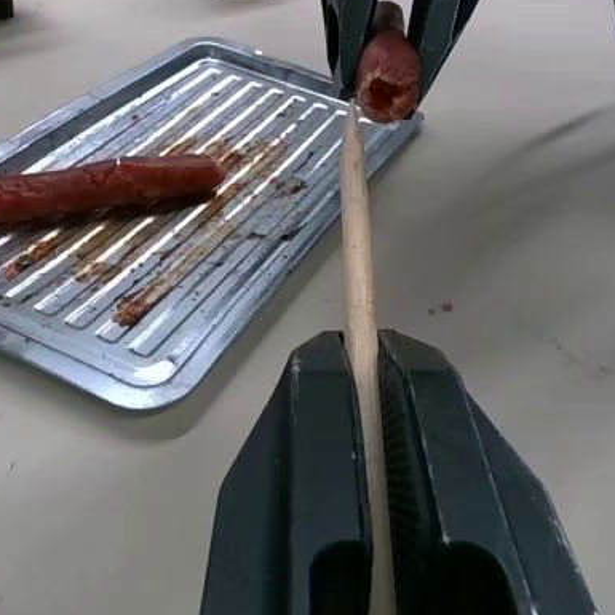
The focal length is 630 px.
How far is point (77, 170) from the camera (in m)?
0.249
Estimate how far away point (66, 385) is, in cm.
19.8
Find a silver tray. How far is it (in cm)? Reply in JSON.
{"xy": [126, 304], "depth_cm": 22.0}
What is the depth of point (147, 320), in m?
0.215
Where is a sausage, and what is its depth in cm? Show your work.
Position in the image: (187, 179)
Opposite edges: (98, 163), (102, 206)
Apparent span = sqrt((102 - 98)^2 + (206 - 163)^2) = 43 px
True span ≈ 1.7 cm
Distance = focal length * true span / apparent span = 630 * 1.7 / 43 = 24.9 cm
